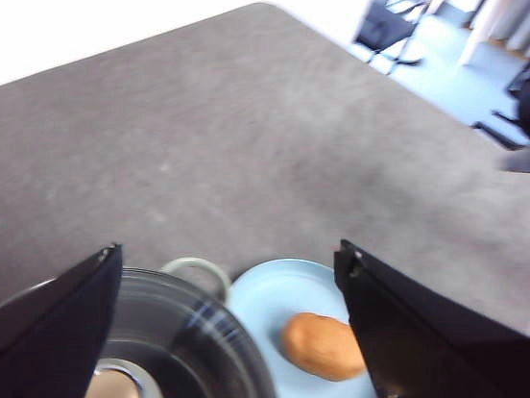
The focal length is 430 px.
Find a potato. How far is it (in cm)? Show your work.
Pixel: (324, 345)
Endpoints: (315, 374), (336, 319)
Apparent span = √((336 - 315)² + (374 - 319)²) = 59 px
True span ≈ 5.9 cm
Depth = focal length · true span / apparent span = 430 · 5.9 / 59 = 43.0 cm
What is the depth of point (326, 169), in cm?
70.9
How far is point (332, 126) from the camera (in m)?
0.790
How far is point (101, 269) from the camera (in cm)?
11.2
